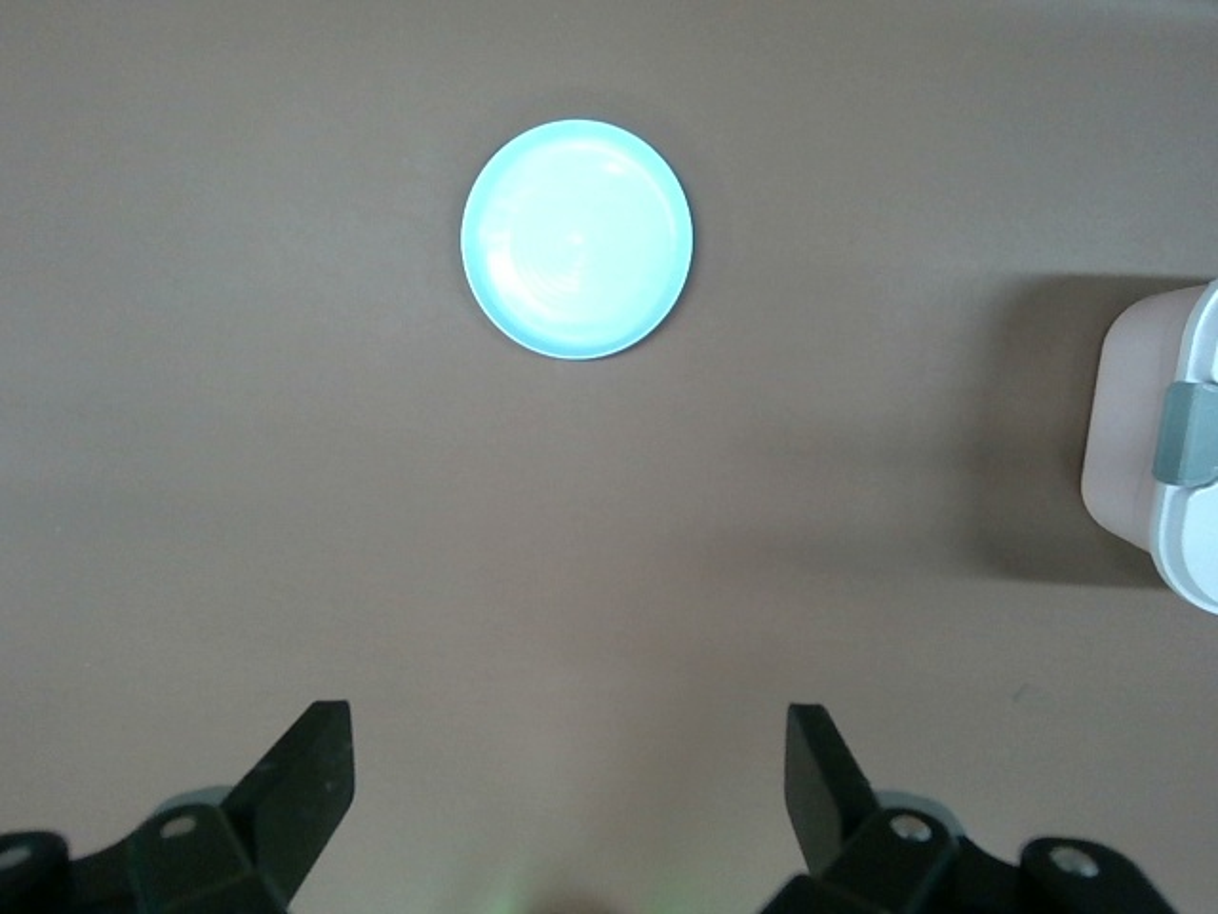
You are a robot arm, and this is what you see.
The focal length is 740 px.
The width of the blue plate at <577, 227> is 18.5cm.
